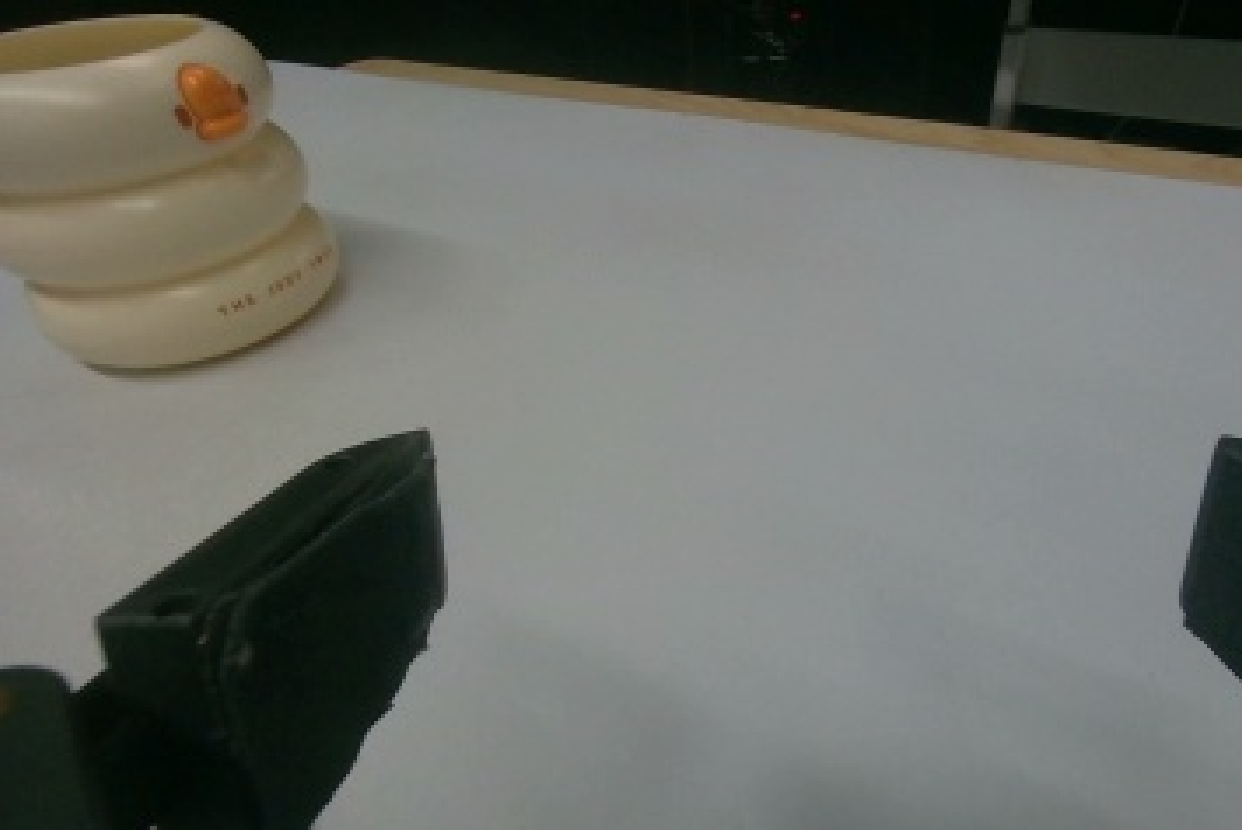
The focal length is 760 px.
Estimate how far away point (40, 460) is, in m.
0.236
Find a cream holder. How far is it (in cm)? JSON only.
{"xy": [134, 236], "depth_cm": 23.7}
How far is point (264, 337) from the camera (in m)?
0.285
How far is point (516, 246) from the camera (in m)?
0.336
